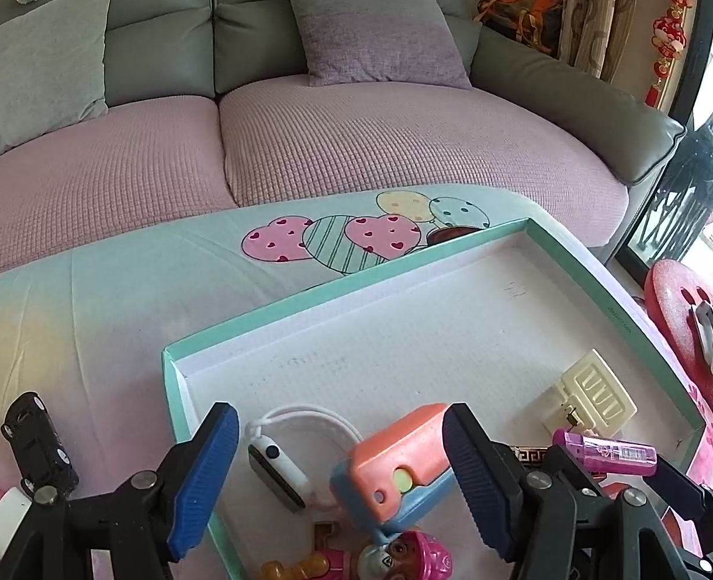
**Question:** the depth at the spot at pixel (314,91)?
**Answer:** Roughly 59.4 centimeters from the viewpoint.

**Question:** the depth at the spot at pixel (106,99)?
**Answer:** Roughly 55.6 centimeters from the viewpoint.

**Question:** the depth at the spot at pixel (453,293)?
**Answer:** Roughly 25.2 centimeters from the viewpoint.

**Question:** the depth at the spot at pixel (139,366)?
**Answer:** Roughly 19.0 centimeters from the viewpoint.

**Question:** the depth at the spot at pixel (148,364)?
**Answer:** Roughly 19.2 centimeters from the viewpoint.

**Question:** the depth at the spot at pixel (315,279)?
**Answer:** Roughly 25.0 centimeters from the viewpoint.

